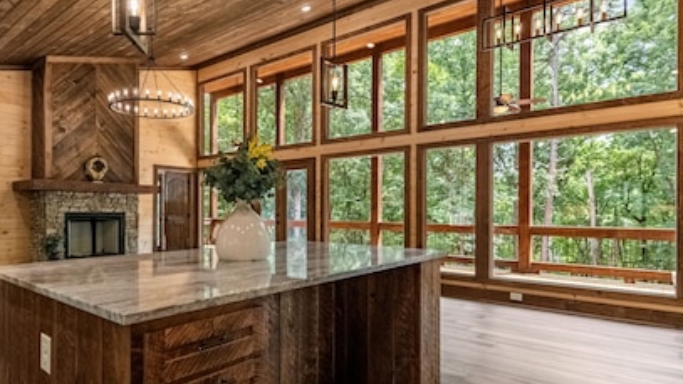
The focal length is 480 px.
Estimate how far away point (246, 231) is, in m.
2.379
